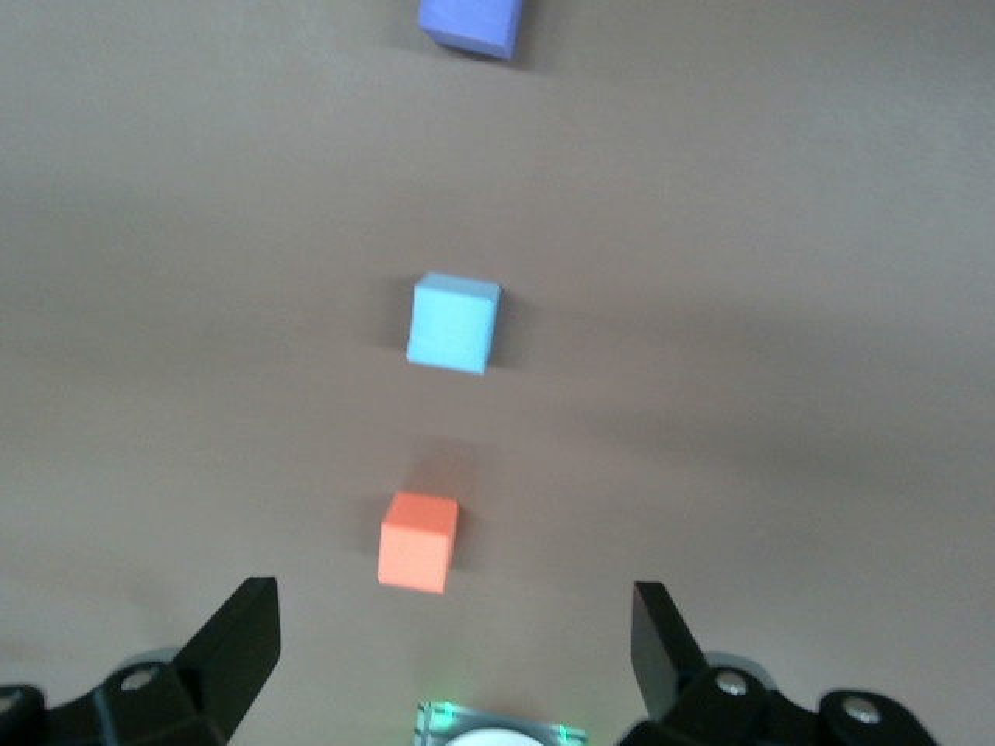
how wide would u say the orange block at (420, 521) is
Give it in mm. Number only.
66
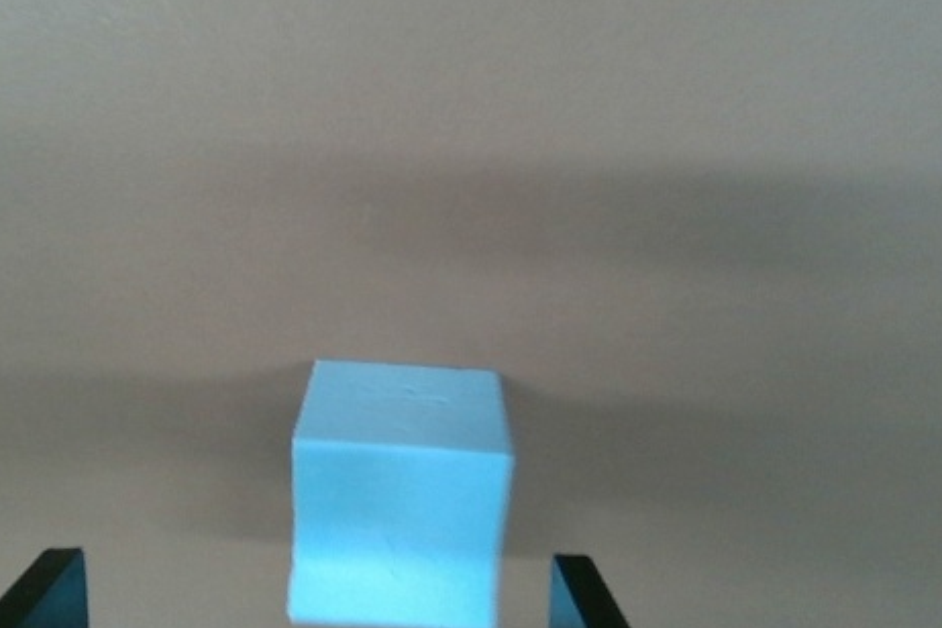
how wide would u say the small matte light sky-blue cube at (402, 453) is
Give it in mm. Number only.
59
